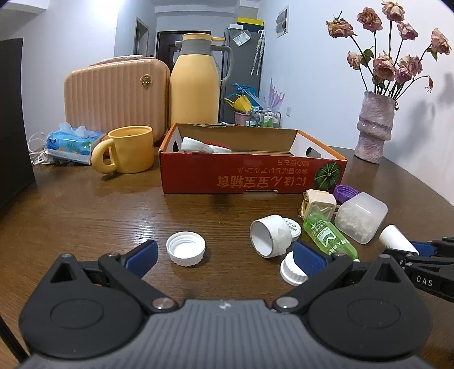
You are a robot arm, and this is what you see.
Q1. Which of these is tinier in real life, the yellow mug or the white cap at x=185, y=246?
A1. The white cap.

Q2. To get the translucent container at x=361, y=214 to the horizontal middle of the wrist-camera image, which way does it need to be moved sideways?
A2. Left.

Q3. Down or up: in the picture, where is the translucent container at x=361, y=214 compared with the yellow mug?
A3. Down.

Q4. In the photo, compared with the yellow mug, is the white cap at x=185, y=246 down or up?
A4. Down.

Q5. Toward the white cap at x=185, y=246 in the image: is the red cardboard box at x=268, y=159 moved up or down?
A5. Down.

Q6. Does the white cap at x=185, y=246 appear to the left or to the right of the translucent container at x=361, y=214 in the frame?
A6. Left.

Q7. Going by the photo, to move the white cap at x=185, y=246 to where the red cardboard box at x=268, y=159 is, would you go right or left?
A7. Right.

